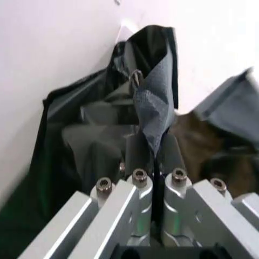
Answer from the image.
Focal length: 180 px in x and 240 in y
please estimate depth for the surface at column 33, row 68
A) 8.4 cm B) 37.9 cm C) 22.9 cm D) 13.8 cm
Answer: B
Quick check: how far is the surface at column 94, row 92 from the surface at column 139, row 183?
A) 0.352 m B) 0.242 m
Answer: A
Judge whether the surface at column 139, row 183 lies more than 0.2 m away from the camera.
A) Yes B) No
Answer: B
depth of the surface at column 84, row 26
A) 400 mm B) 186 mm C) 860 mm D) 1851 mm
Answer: A
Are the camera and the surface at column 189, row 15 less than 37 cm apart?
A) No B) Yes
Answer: A
